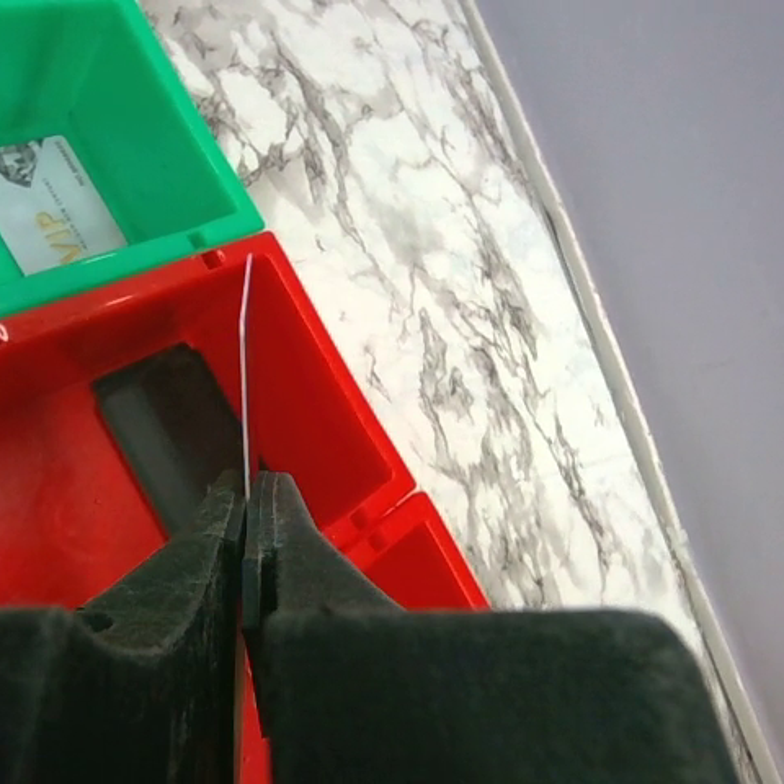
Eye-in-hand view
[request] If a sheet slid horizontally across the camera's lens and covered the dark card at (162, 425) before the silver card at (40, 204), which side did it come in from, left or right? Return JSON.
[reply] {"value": "right"}
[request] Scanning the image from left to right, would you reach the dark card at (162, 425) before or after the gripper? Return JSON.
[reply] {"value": "before"}
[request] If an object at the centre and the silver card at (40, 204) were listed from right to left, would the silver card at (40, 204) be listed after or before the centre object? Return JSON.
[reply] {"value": "after"}
